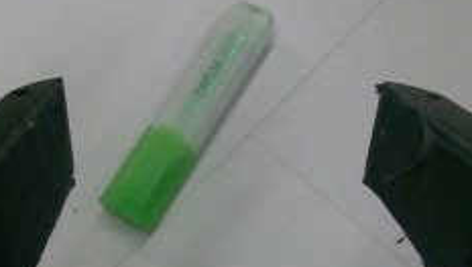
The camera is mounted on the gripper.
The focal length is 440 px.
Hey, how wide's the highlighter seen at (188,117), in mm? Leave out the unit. 23
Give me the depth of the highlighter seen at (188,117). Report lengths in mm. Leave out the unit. 192
